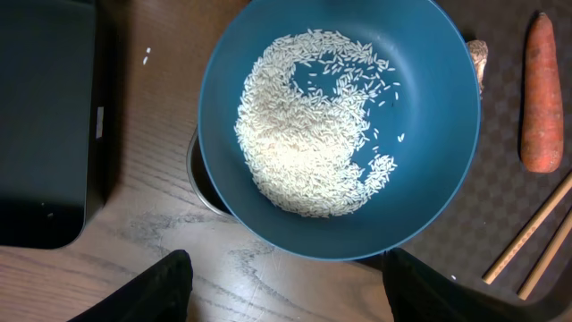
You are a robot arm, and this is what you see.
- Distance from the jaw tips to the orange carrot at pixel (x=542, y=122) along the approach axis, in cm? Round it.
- 16 cm.
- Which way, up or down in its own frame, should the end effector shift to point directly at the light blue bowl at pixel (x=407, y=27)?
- Up.
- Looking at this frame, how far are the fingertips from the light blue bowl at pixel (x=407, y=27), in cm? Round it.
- 20 cm.
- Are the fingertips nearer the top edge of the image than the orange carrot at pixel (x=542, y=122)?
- No.
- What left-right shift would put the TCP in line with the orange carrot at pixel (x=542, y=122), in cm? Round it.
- 22 cm right.
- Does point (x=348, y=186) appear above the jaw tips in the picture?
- Yes.
